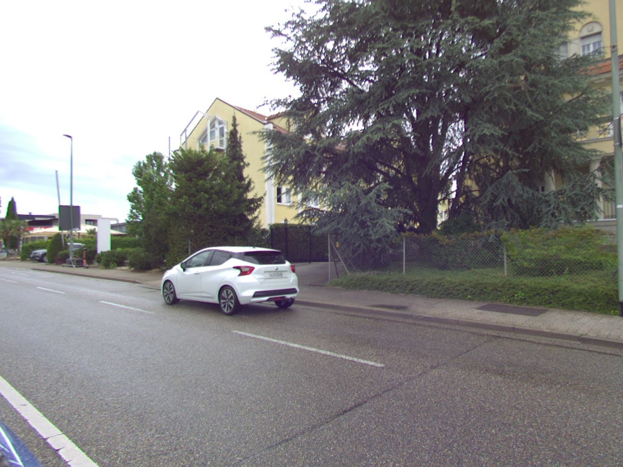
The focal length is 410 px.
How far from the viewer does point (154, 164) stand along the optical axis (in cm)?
4755

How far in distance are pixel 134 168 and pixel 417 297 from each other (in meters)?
43.4

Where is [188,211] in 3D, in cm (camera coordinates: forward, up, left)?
(1837, 96, 539)

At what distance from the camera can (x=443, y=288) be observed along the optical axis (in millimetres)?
10150

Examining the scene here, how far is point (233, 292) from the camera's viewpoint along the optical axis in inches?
338

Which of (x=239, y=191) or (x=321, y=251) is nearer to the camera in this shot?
(x=239, y=191)

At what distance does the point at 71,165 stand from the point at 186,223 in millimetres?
15710

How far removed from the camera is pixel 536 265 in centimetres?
876

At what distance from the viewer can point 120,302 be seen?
36.3ft

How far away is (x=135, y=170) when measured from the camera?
47.2 meters

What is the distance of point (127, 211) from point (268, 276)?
141 ft

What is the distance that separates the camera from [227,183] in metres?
21.0

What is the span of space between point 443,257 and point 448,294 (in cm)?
304

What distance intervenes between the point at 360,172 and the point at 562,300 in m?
6.84

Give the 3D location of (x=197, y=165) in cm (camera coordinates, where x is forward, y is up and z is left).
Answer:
(1968, 313, 535)

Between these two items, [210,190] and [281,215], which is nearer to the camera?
[210,190]

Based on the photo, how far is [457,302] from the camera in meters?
9.50

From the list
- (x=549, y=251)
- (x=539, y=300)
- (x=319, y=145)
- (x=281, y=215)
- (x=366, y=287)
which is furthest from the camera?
(x=281, y=215)

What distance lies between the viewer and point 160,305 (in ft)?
35.3

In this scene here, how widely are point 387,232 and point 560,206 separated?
5.02 metres

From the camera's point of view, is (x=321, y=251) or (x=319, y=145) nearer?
(x=319, y=145)

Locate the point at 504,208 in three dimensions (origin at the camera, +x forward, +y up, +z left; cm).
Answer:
(1267, 77, -605)

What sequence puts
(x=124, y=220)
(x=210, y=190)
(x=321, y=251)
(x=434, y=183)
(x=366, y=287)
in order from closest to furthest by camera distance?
(x=366, y=287), (x=434, y=183), (x=210, y=190), (x=321, y=251), (x=124, y=220)
